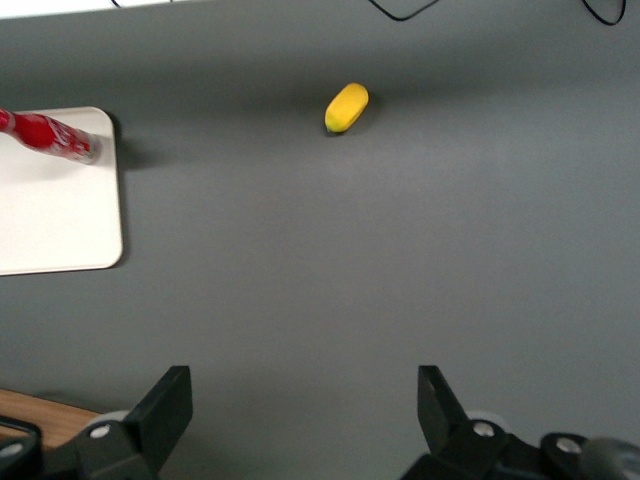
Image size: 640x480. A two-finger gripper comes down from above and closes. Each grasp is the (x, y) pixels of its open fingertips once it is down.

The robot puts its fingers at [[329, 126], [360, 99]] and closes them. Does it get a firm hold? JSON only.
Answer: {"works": false, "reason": "too_narrow"}

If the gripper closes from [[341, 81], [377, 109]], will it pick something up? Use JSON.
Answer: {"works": true}

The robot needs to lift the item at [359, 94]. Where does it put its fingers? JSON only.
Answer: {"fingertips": [[330, 98], [361, 124]]}

